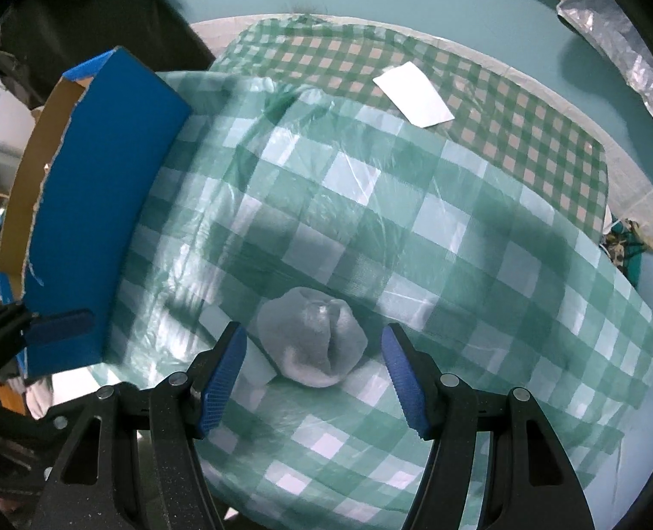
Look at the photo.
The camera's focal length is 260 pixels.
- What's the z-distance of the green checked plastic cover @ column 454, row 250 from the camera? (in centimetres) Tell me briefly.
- Approximately 16.1 cm.
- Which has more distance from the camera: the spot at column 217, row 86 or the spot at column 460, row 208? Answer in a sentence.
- The spot at column 217, row 86 is the more distant one.
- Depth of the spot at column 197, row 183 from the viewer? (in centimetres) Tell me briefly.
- Its depth is about 19.8 cm.
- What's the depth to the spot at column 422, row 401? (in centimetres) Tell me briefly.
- The depth is 7.1 cm.
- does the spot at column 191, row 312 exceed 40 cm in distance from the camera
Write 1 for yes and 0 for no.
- 0
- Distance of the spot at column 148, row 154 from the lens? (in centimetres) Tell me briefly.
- Around 18.7 cm.
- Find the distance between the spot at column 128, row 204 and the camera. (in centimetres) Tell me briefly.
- I'd estimate 19.1 cm.
